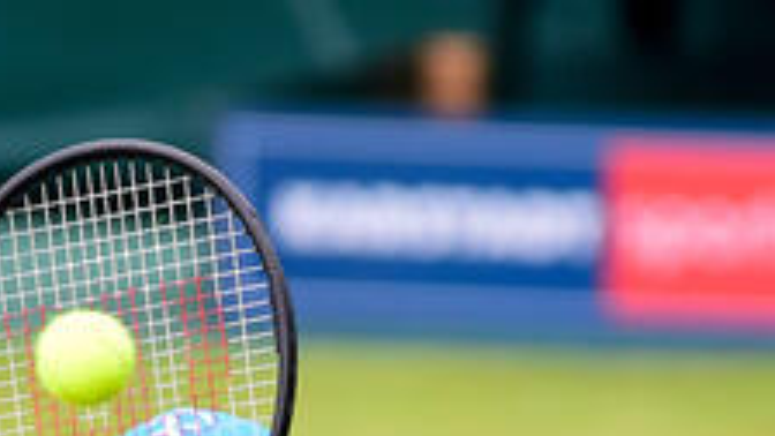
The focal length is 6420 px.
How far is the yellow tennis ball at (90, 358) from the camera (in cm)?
1032.0
